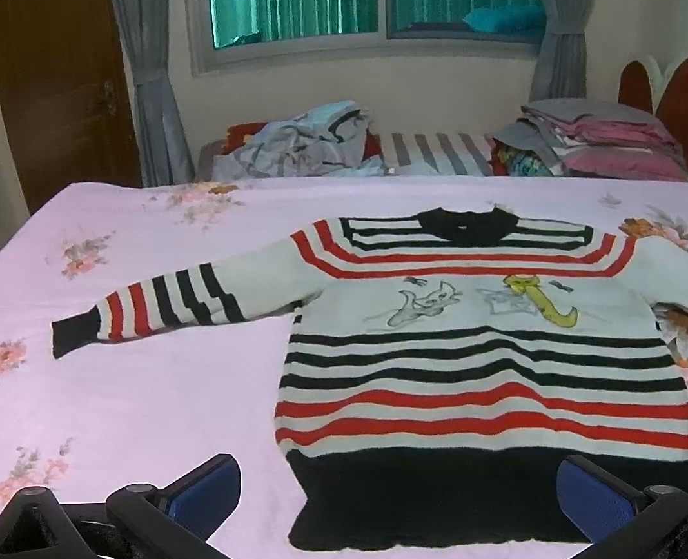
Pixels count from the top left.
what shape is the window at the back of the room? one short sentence The window is a wide rectangle.
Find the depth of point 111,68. Roughly 1.834 m from the viewpoint.
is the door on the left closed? Yes, it looks closed.
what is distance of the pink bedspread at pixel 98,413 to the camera About 0.436 m from the camera.
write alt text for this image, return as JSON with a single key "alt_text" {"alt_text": "A long-sleeved knit top with black, white and red stripes laid flat on a pink floral bedspread, with gripper fingers at the bottom edge and a window behind."}
